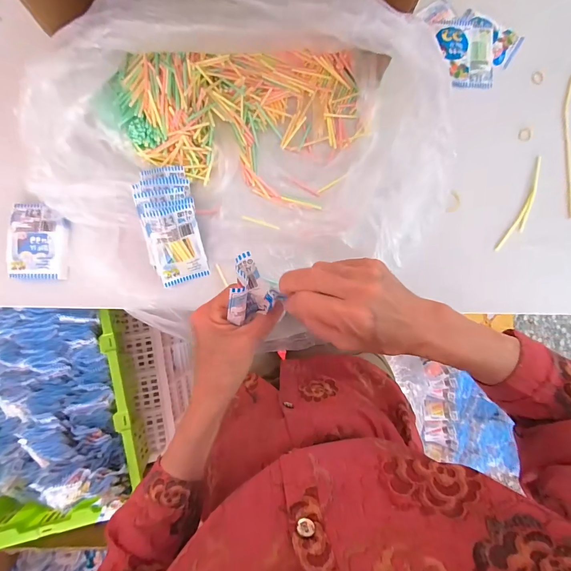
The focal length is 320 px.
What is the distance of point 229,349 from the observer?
0.300 metres

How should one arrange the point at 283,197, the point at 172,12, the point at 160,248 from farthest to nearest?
the point at 283,197 → the point at 160,248 → the point at 172,12

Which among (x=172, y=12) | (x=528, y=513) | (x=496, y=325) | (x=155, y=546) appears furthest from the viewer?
(x=496, y=325)

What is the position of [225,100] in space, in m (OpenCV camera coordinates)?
(-0.088, -0.270, 0.468)

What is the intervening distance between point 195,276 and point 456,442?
94.2 centimetres

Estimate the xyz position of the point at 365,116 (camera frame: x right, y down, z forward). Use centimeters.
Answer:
(12.2, -25.7, 49.0)

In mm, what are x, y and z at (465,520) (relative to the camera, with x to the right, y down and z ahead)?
(127, 166, 226)

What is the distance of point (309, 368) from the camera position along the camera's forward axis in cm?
54.2

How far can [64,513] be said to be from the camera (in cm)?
59.3

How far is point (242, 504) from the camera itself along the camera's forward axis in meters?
0.270

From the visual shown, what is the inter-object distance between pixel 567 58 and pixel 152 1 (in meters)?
0.656

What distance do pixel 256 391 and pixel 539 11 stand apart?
79.9 cm

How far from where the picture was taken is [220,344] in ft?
0.983

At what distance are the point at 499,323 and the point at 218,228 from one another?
3.240 feet

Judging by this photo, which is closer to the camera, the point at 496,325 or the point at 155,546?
the point at 155,546

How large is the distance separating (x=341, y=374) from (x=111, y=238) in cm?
40.1

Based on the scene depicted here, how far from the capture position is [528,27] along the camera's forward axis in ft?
1.791

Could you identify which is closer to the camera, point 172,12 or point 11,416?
point 172,12

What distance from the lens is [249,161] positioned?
0.487 meters

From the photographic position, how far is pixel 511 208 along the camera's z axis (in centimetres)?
50.9

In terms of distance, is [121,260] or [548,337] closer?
[121,260]

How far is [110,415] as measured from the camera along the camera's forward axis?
2.049 ft

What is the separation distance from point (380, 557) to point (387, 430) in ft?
0.618
